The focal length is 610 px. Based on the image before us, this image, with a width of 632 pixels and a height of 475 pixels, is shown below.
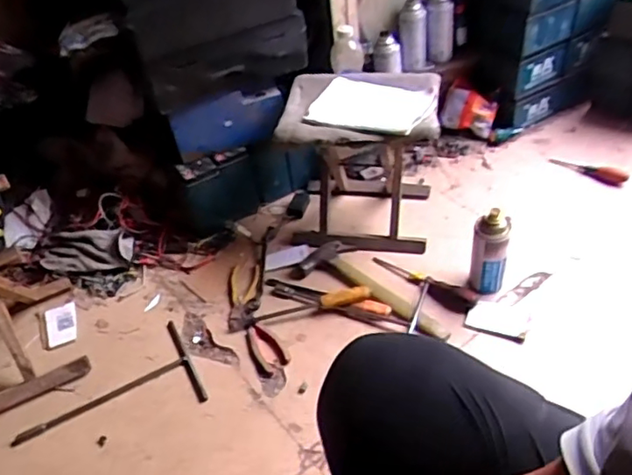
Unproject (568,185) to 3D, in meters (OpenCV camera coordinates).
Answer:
(0.610, -0.126, 1.463)

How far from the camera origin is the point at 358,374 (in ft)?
1.514

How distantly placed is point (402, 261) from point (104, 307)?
0.618m

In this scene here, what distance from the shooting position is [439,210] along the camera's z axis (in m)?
1.390

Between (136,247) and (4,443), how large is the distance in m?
0.456

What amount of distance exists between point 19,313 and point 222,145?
0.527 m

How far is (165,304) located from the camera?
1.217 meters

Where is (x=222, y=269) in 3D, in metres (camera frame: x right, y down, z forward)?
(-0.196, 0.067, 1.276)

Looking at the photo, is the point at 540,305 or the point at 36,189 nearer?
the point at 540,305

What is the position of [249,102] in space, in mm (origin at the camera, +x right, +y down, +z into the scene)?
(-137, -279, 1257)

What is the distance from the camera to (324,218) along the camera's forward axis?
4.573ft

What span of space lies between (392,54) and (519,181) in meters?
0.444

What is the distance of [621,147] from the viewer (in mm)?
1566

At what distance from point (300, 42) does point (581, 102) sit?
906 mm

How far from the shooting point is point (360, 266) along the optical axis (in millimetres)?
1258

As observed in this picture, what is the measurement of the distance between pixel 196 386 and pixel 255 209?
19.60 inches

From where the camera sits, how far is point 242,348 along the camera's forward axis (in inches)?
44.19

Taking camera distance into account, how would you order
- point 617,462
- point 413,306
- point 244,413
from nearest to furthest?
point 617,462
point 244,413
point 413,306

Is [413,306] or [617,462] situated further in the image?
[413,306]

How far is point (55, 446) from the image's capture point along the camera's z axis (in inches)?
39.60

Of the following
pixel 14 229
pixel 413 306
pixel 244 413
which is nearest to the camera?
pixel 244 413

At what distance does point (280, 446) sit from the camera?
97.0 centimetres

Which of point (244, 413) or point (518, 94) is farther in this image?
point (518, 94)
